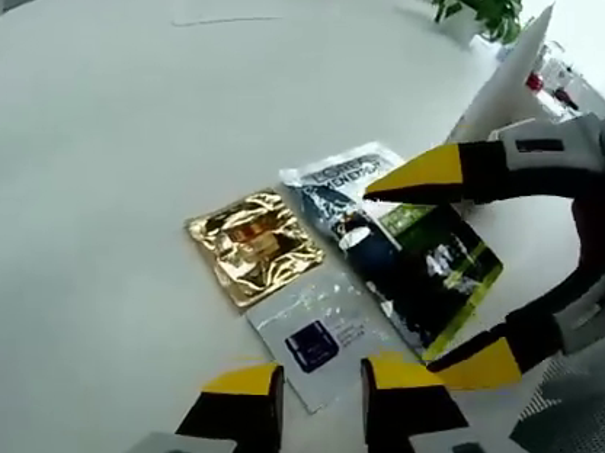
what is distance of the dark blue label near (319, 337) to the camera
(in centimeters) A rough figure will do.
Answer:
around 16 cm
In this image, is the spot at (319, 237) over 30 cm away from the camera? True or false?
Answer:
false
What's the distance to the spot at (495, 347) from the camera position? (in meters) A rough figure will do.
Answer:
around 0.10 m
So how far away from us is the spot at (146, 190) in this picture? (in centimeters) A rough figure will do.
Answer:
around 19 cm
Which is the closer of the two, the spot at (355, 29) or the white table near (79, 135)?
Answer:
the white table near (79, 135)
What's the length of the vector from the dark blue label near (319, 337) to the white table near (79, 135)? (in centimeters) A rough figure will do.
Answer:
around 24 cm
